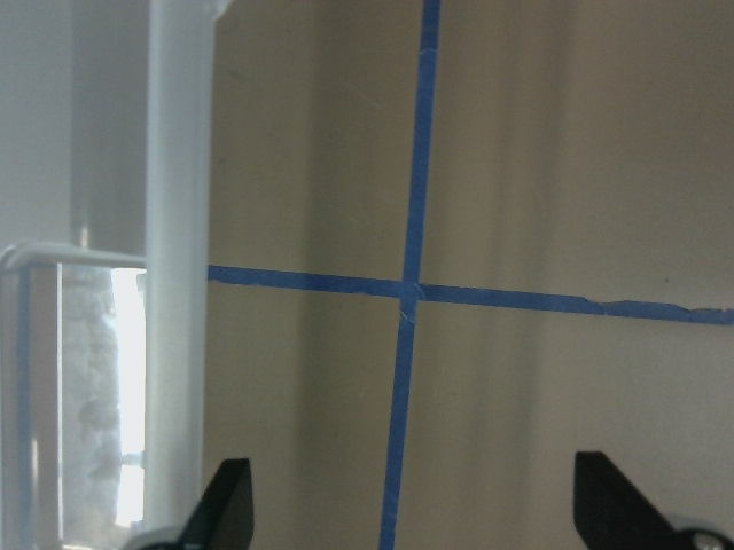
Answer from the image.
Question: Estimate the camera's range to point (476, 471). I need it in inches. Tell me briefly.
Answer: Estimated at 12.9 in.

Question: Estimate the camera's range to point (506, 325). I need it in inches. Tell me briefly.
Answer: Estimated at 12.5 in.

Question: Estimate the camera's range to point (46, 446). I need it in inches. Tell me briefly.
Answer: Estimated at 13.0 in.

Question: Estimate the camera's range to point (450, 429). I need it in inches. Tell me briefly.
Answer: Estimated at 12.8 in.

